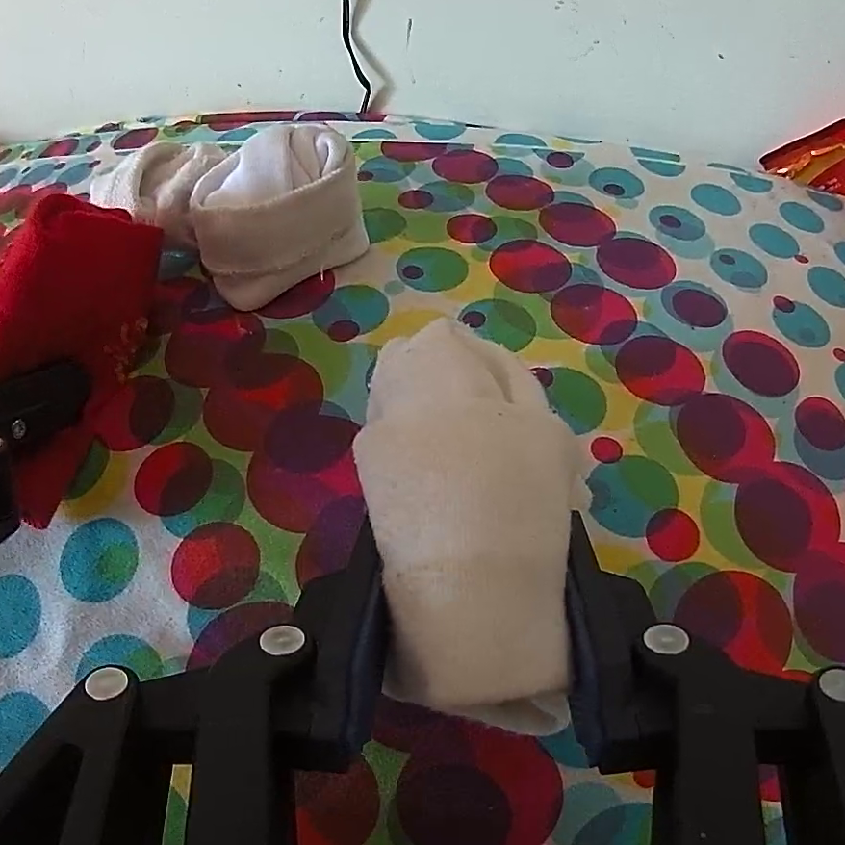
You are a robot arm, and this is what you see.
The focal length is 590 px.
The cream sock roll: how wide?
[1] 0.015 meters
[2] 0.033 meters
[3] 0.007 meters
2

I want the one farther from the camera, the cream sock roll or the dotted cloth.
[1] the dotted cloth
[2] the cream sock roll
1

